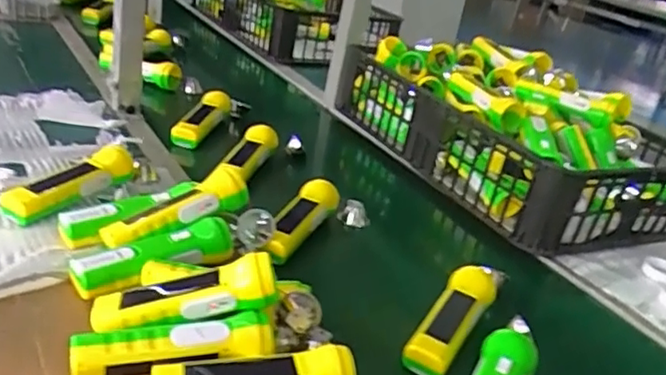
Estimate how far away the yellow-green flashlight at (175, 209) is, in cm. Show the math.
Edge pixels: (108, 247), (242, 177)
Real size ≈ 16.9 cm
Size in the image = √((242 − 108)² + (247 − 177)²) = 151 px
Focal length ≈ 620 px
Depth = focal length × real size / size in the image = 620 × 16.9 / 151 = 69.4 cm
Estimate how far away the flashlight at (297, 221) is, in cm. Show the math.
Edge pixels: (333, 184), (266, 251)
Real size ≈ 12.1 cm
Size in the image = √((333 − 266)² + (251 − 184)²) = 95 px
Depth = focal length × real size / size in the image = 620 × 12.1 / 95 = 79.0 cm
